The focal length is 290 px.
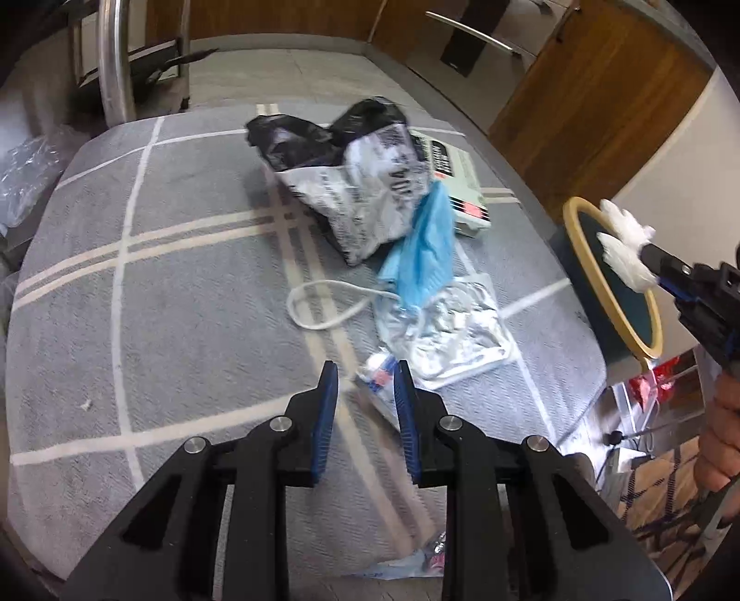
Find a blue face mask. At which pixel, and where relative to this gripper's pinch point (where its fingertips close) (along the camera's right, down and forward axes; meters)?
(423, 252), offset (0.032, -0.062, 0.020)

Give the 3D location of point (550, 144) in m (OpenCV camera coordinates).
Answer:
(0.459, -0.395, 0.514)

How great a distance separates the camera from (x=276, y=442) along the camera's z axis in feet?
0.219

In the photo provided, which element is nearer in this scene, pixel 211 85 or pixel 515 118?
pixel 515 118

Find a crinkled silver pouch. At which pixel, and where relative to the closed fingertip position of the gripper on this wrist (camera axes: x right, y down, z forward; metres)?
(456, 335), offset (0.054, -0.016, 0.032)

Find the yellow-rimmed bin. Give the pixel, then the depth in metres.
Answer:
(581, 259), 0.240 metres

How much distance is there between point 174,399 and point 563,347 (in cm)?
28.1

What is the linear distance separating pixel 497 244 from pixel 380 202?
13.1 cm

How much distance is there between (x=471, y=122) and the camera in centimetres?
72.8

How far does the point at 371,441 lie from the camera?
132 millimetres

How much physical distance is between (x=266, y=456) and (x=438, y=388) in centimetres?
11.5

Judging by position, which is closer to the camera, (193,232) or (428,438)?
(428,438)

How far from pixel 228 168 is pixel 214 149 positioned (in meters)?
0.034

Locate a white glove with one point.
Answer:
(627, 250)

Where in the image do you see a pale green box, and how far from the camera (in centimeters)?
(456, 185), 22.6 centimeters

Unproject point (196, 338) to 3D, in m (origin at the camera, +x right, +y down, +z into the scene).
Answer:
(-0.089, 0.018, 0.130)

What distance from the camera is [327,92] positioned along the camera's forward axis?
0.775 metres

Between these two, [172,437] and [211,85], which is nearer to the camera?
[172,437]

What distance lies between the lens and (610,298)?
21.1 cm

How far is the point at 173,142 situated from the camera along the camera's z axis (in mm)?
186

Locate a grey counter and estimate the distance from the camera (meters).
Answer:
(185, 287), 0.140 meters

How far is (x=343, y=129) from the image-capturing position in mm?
156

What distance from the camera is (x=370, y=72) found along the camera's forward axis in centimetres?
100.6
